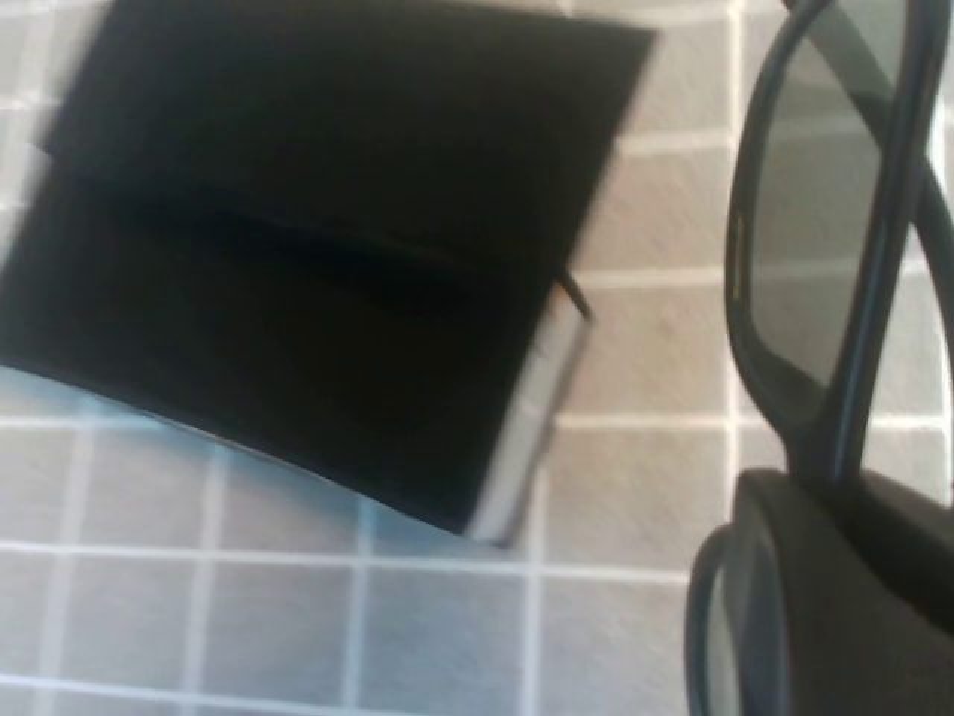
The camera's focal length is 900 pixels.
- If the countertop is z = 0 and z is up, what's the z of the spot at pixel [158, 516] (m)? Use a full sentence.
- Measured up from the countertop, the spot at pixel [158, 516] is at 0.000 m.
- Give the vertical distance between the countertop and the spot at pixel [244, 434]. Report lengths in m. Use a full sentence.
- Relative to the countertop, the height of the spot at pixel [244, 434] is 0.035 m.
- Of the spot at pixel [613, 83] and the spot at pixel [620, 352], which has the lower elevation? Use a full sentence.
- The one that's lower is the spot at pixel [620, 352].
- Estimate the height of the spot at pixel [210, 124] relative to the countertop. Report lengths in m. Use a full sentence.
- Relative to the countertop, the height of the spot at pixel [210, 124] is 0.038 m.
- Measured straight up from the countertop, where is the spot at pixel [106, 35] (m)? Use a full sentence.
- The spot at pixel [106, 35] is 0.038 m above the countertop.
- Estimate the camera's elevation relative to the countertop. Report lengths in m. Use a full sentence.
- The camera is 0.230 m above the countertop.
